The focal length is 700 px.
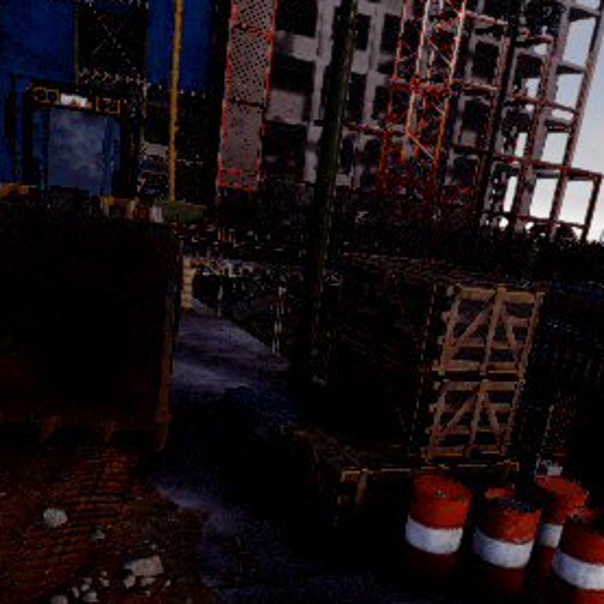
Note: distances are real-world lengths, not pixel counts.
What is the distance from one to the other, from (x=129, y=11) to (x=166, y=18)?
6.90 feet

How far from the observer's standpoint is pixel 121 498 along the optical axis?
273 inches

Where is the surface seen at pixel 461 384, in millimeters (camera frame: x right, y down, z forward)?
(1647, 899, 7156)

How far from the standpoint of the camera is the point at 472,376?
7.34 metres

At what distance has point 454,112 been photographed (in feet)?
187

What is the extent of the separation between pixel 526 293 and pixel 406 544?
285 cm

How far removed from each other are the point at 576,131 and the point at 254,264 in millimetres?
40896

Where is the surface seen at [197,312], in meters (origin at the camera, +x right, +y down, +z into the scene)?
(-2.70, 0.45, 18.47)

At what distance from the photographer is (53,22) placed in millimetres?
42866

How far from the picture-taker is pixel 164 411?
773 cm

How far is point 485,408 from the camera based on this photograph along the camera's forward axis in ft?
24.1

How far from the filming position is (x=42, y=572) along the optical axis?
5.66 metres

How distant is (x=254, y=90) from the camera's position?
154ft

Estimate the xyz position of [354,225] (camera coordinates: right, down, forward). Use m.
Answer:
(2.86, -3.71, 39.53)

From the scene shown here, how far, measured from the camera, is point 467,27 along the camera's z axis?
6050cm

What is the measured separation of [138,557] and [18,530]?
3.96ft

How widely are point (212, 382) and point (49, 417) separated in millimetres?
4879

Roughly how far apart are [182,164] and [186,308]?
32.3 metres
